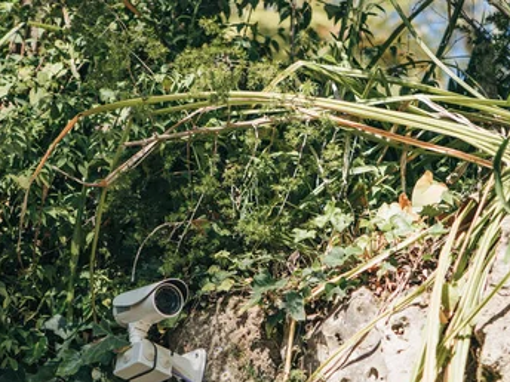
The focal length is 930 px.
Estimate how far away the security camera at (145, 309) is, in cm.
285.9
